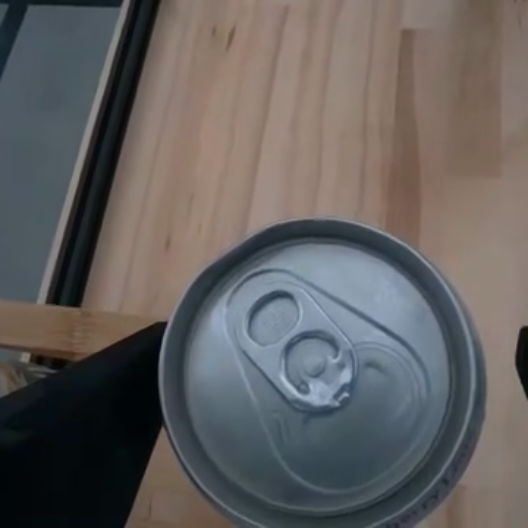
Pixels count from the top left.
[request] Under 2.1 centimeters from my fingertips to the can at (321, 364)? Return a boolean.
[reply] false
